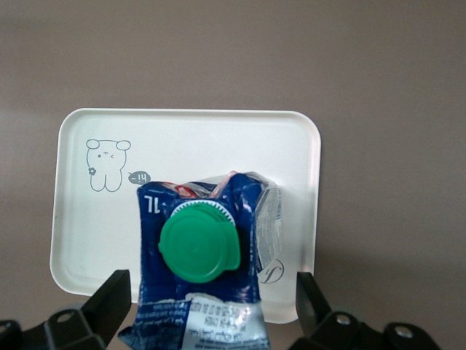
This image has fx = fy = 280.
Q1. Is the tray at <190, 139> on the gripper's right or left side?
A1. Left

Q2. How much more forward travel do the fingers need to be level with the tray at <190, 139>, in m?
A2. Approximately 0.172 metres

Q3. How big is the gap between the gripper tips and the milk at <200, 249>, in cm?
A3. Approximately 6.0 centimetres

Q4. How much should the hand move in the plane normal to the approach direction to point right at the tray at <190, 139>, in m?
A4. Left by 0.039 metres, up by 0.082 metres

